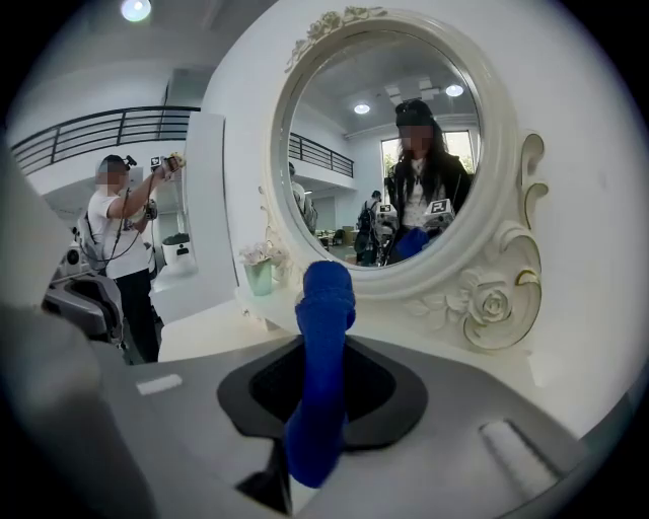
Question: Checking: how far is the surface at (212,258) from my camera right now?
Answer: 893 millimetres

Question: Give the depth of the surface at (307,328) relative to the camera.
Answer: 90 millimetres

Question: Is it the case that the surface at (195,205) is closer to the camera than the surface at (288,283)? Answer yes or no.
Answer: no

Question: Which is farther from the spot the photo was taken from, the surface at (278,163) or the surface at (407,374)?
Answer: the surface at (278,163)

